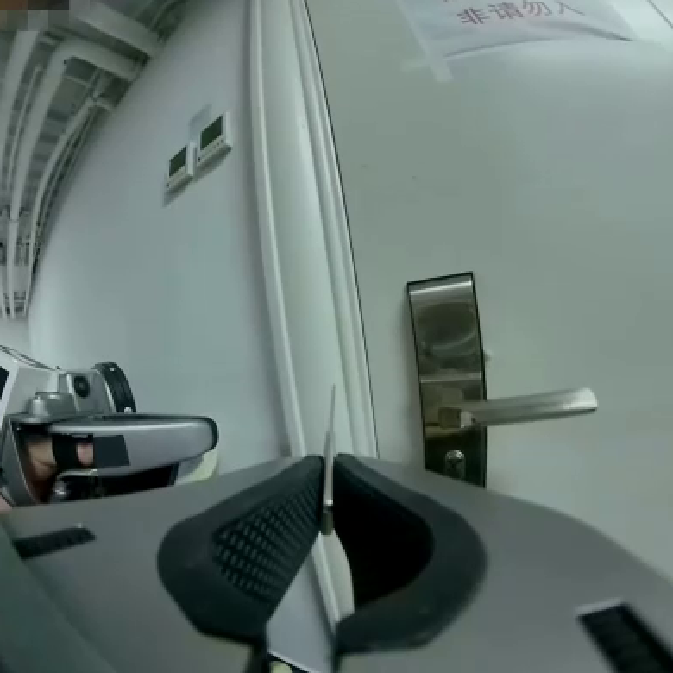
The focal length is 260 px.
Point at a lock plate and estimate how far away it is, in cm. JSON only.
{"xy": [444, 351], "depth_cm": 25.3}
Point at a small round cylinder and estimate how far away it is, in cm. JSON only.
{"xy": [456, 463], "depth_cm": 25.0}
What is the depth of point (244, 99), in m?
0.37
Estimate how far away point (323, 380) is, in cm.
31.5
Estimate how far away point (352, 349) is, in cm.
30.8
